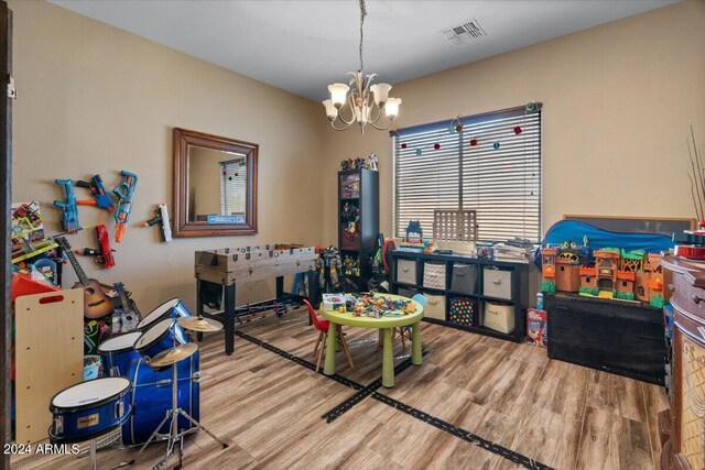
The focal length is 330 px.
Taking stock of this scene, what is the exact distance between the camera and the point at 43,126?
2.83 meters

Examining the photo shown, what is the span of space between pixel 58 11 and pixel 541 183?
16.1 feet

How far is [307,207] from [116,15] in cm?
310

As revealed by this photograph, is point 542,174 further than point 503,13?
Yes

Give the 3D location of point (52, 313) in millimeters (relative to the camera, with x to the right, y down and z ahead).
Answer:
(-1878, 489, 2049)

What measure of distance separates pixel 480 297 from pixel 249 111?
12.2 ft

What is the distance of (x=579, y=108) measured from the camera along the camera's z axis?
331 centimetres

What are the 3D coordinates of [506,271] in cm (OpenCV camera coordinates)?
(162, 38, 344)

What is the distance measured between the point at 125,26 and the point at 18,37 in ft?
2.82

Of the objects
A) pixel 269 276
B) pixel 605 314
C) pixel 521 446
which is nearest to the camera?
pixel 521 446

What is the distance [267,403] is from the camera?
2291 mm

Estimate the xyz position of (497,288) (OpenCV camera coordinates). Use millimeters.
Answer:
(1552, 578, 3508)

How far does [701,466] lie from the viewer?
1.12m

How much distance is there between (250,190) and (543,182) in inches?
139

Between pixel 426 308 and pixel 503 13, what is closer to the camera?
pixel 503 13

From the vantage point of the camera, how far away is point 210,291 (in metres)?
3.52

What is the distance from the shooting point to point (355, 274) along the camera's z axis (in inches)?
181

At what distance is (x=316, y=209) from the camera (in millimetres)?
5398

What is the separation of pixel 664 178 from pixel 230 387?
13.4 ft

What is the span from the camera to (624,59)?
10.1ft

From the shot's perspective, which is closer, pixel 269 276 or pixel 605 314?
pixel 605 314

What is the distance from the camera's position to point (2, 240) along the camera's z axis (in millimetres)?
1250

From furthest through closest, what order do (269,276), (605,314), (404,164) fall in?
(404,164)
(269,276)
(605,314)
